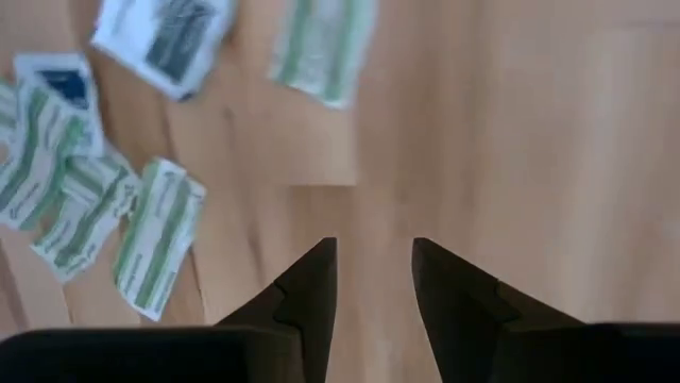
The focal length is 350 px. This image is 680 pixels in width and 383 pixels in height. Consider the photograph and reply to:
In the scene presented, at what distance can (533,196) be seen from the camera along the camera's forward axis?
0.456 ft

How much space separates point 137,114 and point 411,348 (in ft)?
0.574

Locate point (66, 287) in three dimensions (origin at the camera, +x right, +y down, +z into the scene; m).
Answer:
(-0.168, 0.057, 0.204)

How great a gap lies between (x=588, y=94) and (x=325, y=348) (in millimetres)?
127

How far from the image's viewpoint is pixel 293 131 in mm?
152

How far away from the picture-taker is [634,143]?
12.7cm

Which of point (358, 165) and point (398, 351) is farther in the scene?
point (398, 351)

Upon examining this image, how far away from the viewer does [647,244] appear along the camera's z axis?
0.444ft

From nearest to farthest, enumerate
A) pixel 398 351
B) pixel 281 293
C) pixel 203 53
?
1. pixel 281 293
2. pixel 203 53
3. pixel 398 351

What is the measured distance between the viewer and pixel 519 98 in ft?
0.428

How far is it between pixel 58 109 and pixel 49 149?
0.023 m

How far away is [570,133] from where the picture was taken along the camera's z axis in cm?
13.0

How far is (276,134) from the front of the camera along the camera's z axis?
0.153m

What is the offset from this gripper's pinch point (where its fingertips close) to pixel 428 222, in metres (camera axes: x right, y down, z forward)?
(0.025, -0.005, 0.041)

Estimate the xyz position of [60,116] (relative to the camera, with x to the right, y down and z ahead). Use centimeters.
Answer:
(-14.3, -3.8, 16.9)

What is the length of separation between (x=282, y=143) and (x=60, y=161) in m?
0.122

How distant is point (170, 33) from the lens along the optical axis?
148 mm

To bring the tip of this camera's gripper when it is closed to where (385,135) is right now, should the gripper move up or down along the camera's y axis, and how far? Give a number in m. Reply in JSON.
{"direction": "up", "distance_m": 0.042}

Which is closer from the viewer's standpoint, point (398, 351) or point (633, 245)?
point (633, 245)

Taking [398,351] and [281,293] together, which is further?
[398,351]

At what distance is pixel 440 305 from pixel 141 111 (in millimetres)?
160

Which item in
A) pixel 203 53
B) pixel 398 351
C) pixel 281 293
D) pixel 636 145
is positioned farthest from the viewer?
pixel 398 351

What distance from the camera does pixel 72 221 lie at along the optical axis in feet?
0.611

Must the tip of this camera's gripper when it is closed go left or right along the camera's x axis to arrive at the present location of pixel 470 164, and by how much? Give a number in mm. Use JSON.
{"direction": "right", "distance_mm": 40}

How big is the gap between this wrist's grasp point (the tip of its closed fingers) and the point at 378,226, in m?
0.047

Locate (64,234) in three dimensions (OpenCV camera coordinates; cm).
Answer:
(-15.7, 2.3, 18.9)

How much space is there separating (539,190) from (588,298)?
2.08 inches
